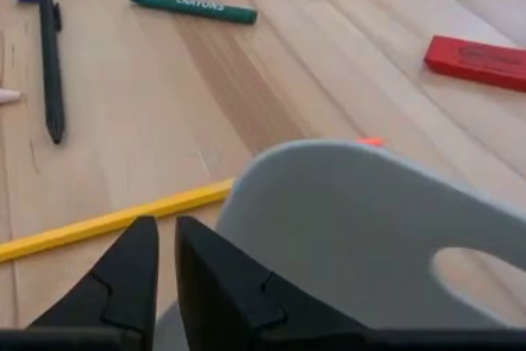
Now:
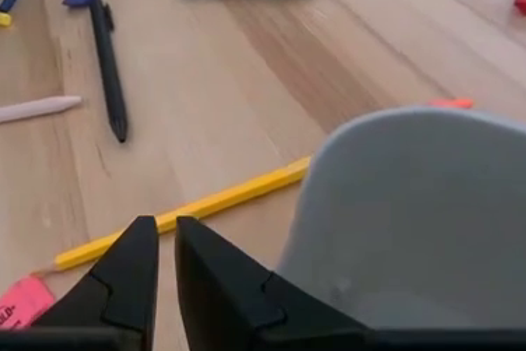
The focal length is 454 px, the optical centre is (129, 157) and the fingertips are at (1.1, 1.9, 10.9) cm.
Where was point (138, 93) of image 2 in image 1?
[78, 96]
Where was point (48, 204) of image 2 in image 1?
out of view
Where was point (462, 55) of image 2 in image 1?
[378, 99]
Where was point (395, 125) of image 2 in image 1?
[315, 154]
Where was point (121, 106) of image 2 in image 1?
[59, 108]
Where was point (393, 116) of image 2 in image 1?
[314, 146]
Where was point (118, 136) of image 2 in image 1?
[53, 137]
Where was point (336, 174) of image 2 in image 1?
[258, 194]
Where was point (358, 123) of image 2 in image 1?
[283, 149]
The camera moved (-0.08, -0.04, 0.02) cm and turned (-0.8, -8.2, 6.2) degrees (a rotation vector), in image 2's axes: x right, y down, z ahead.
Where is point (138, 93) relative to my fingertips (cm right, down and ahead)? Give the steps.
In image 1: (78, 96)
Lens distortion: small
Without the rotation = (78, 96) rotated by (0.8, 8.2, -6.2) degrees = (136, 92)
Parallax in x = 136 - 138 = -2 px, too small to triangulate
Estimated depth ≈ 25.5 cm
Right of the camera = (x - centre x) * depth / focal length = (138 - 129) * 25.5 / 454 = 0.5 cm
Down from the camera = (y - centre y) * depth / focal length = (93 - 157) * 25.5 / 454 = -3.6 cm
From the fingertips = (right, down, depth) - fingertips = (0.5, -3.6, 25.5) - (1.1, 1.9, 10.9) = (-0.6, -5.5, 14.6) cm
Between the fingers? no
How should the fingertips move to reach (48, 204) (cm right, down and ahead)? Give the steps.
In image 1: out of view, so can't triangulate
Estimated depth ≈ 23.0 cm
Right of the camera = (x - centre x) * depth / focal length = (48 - 129) * 23.0 / 454 = -4.1 cm
Down from the camera = (y - centre y) * depth / focal length = (204 - 157) * 23.0 / 454 = 2.4 cm
From the fingertips = (right, down, depth) - fingertips = (-4.1, 2.4, 23.0) - (1.1, 1.9, 10.9) = (-5.2, 0.5, 12.1) cm
Between the fingers? no
